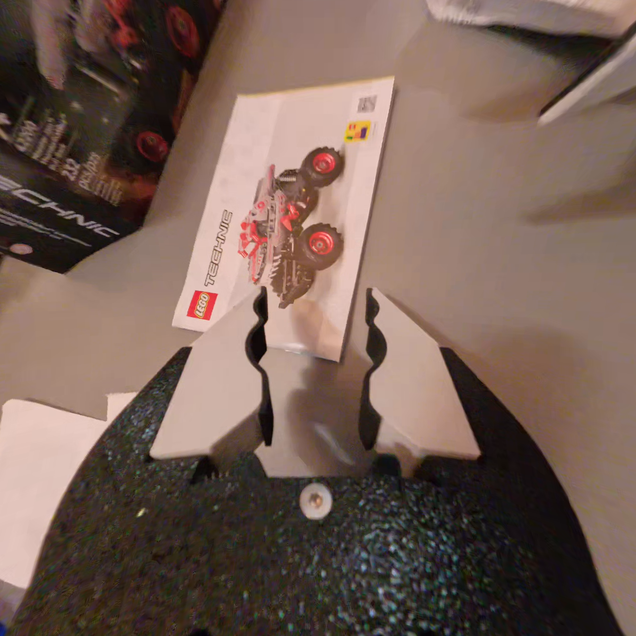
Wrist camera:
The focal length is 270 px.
Work out how far the surface at (x=583, y=19) is from the camera's viewpoint.
Answer: approx. 137 millimeters
quick check: the surface at (x=494, y=444) or the surface at (x=570, y=322) closer to cam?
Answer: the surface at (x=494, y=444)
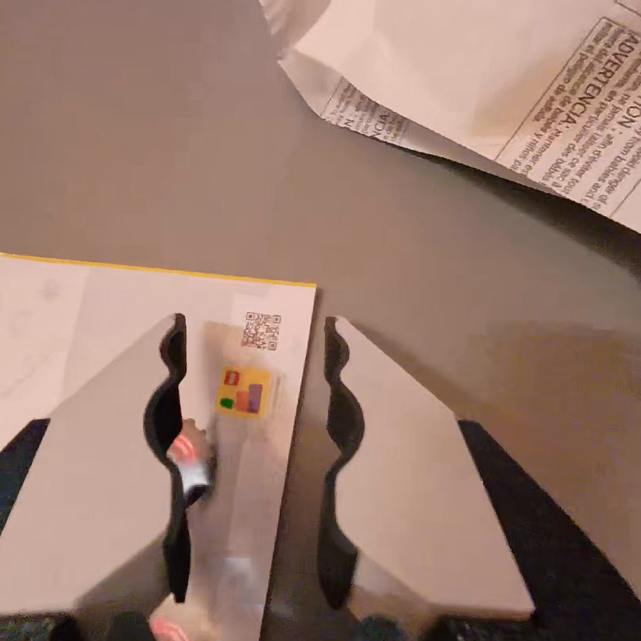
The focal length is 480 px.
Work out how far the surface at (x=284, y=439) is from the camera's viewpoint.
Answer: approx. 155 millimeters
quick check: the surface at (x=624, y=608) or the surface at (x=512, y=399) closer to cam?
Answer: the surface at (x=624, y=608)
